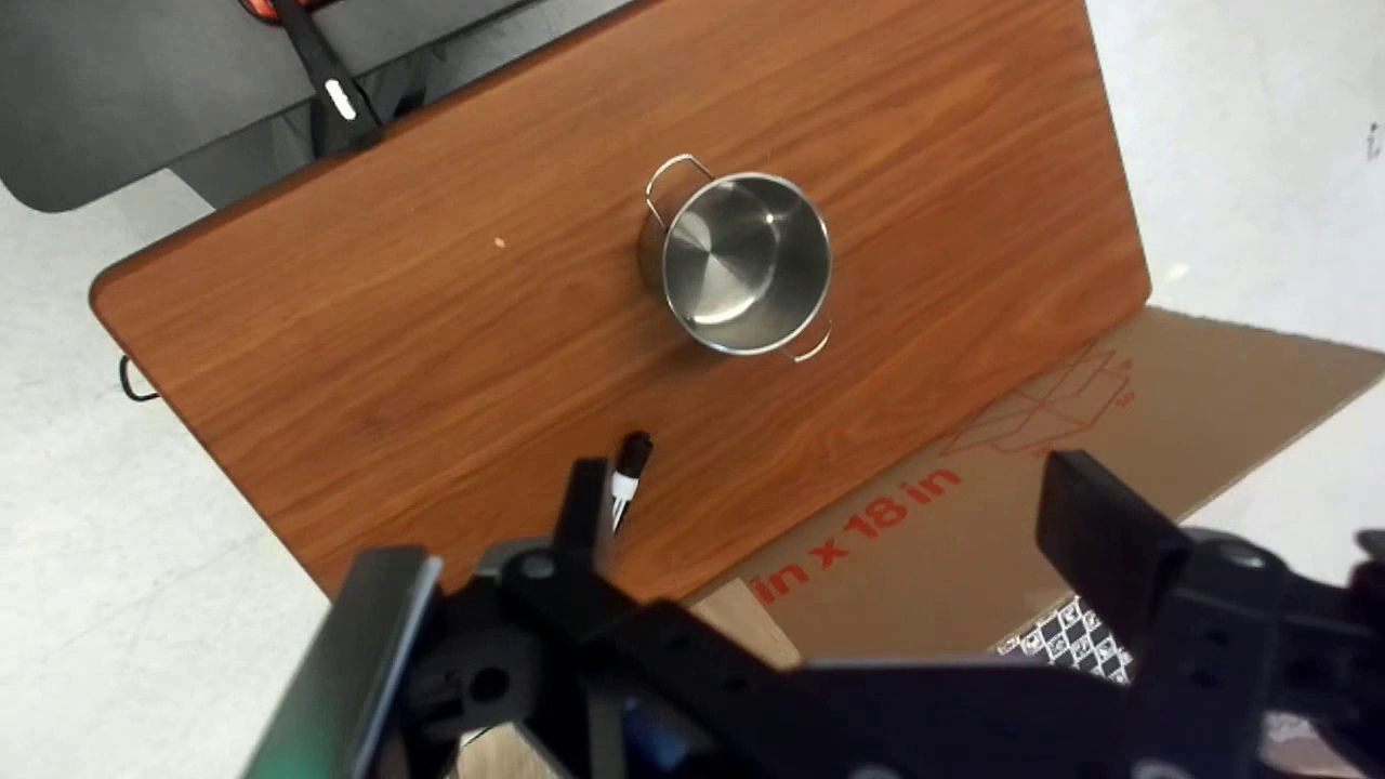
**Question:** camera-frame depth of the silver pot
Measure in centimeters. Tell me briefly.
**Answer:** 46 centimetres or so.

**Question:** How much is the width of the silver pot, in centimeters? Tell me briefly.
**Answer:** roughly 10 centimetres

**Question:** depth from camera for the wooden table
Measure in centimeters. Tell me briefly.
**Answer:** It's about 43 centimetres away.

